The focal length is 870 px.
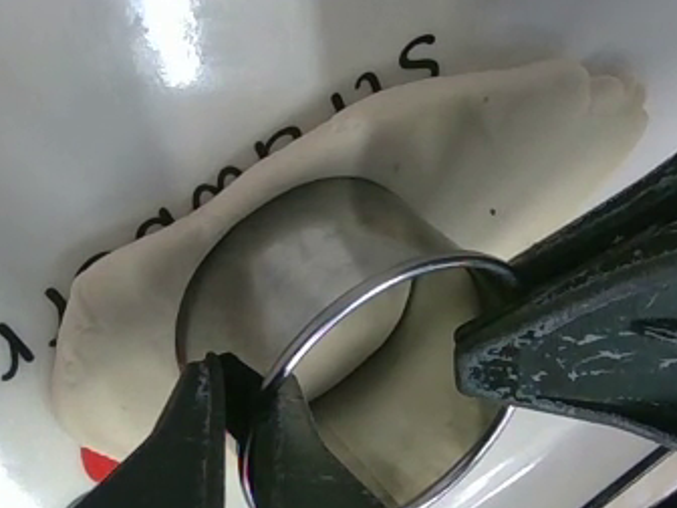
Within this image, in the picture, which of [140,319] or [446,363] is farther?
[446,363]

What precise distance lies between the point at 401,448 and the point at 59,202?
0.269 ft

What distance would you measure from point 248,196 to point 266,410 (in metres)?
0.041

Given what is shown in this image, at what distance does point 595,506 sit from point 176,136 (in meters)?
0.216

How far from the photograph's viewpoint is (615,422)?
0.155m

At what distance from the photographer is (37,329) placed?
0.142m

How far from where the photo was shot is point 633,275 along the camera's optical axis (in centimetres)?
13.3

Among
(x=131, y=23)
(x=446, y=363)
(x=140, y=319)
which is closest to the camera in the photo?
(x=131, y=23)

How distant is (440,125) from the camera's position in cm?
16.2

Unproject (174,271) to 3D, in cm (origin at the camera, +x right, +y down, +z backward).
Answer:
(-2.8, 0.3, -14.7)

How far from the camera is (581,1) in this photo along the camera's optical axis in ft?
0.574

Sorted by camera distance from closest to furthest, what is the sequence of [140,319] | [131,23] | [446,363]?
1. [131,23]
2. [140,319]
3. [446,363]

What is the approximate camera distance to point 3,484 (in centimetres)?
15.5

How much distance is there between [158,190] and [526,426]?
0.143 metres

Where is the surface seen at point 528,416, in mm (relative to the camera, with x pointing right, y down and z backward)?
(51, 45, -244)

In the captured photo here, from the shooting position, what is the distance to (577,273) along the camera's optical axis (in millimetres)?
144

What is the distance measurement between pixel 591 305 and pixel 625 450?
162 millimetres

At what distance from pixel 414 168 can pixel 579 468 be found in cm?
14.8

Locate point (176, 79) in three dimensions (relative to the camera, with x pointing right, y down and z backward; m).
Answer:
(-0.026, -0.027, -0.134)

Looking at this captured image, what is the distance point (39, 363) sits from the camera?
14.6 cm

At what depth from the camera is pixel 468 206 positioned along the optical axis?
0.179 m

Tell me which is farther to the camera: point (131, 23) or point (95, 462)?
point (95, 462)

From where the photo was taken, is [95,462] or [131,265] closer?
[131,265]
